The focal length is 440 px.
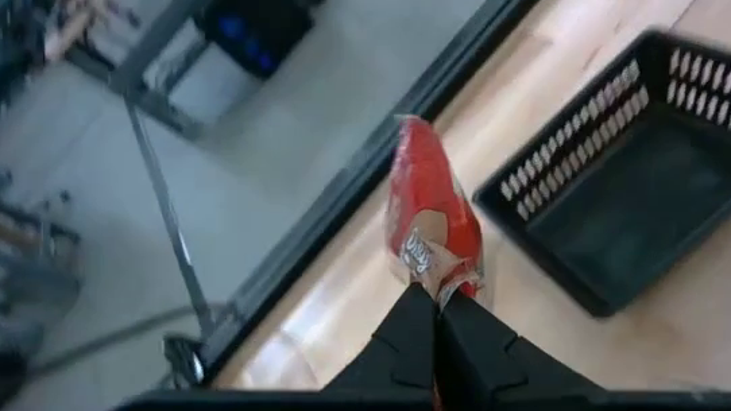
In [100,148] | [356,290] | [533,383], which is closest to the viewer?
[533,383]

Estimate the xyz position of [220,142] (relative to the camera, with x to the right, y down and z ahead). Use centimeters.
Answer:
(-85.1, -37.2, 264.8)

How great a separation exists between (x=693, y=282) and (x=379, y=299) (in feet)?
0.707

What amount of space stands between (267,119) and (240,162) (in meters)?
0.280

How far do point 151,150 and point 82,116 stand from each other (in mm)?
1607

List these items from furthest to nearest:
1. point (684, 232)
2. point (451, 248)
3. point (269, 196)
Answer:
point (269, 196) → point (684, 232) → point (451, 248)

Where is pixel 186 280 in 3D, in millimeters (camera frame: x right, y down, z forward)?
(-864, 369, 2159)

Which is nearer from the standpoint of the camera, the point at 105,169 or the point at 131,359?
the point at 131,359

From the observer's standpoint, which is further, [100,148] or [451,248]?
[100,148]

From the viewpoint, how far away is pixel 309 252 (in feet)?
1.369

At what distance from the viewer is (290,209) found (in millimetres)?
1961

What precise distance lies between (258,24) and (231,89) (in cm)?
58.8

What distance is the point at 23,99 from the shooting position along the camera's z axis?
4.256 meters

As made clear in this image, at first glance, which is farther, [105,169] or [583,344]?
[105,169]

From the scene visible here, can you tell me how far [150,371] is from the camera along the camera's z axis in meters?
1.985

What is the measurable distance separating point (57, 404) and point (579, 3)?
2.926 metres

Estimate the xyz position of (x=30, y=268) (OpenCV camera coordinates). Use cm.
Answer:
(-197.2, 37.7, 266.6)

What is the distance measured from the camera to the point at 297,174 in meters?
2.055

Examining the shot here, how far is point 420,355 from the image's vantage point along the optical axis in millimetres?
67

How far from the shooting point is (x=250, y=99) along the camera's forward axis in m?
2.681

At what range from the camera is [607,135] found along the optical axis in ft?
0.955

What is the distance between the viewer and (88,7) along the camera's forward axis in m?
2.378
